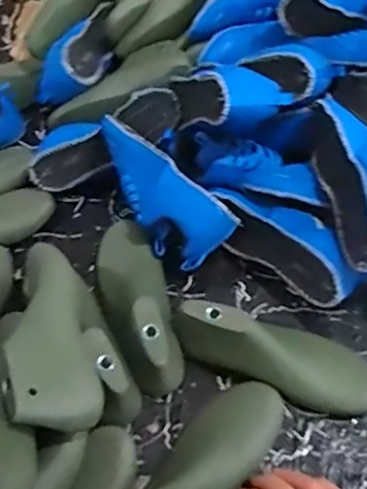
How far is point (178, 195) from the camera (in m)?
0.619
